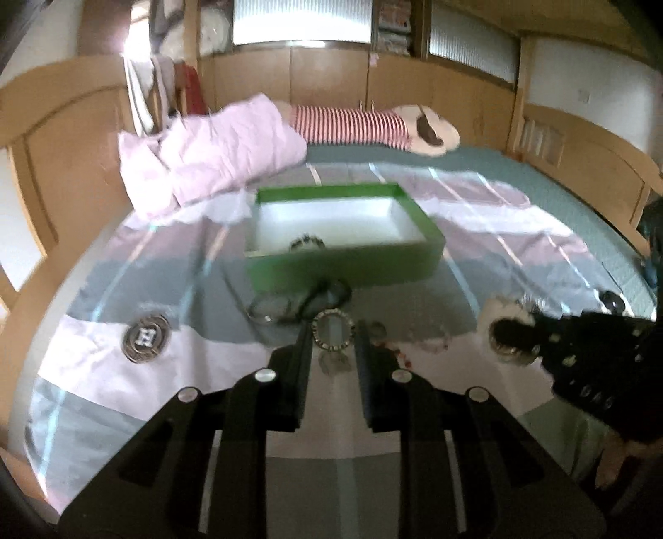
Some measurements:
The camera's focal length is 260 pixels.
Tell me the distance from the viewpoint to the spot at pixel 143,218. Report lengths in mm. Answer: 475 millimetres
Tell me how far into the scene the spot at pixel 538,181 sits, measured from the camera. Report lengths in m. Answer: 0.919 metres
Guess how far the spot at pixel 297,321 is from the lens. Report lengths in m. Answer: 0.306 metres
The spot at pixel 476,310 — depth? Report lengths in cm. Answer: 32.6 centimetres
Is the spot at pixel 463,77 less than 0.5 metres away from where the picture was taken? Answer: No
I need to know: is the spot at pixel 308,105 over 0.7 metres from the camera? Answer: Yes
